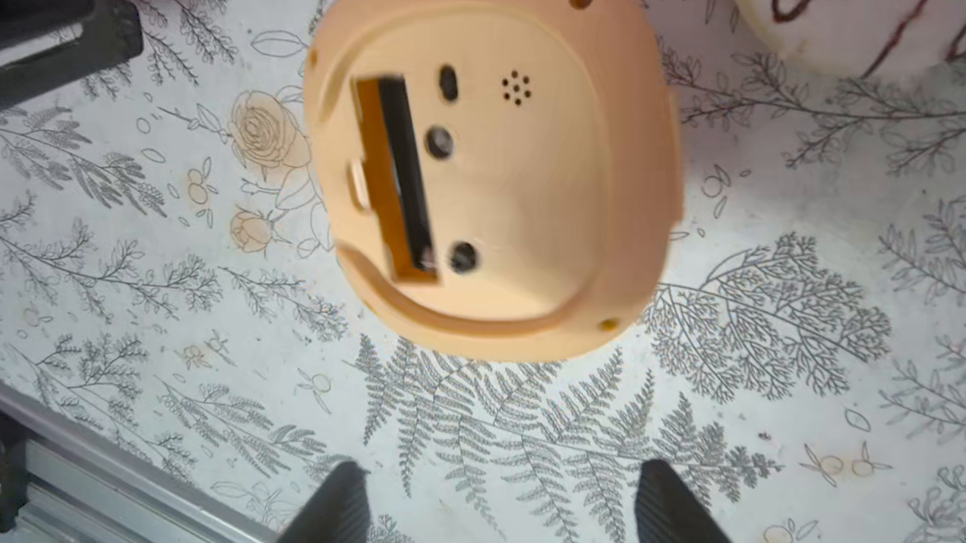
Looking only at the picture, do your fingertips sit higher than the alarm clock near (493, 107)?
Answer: No.
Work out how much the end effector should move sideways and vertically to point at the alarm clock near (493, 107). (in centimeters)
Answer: Translate 0.3 cm left and 5.7 cm up.
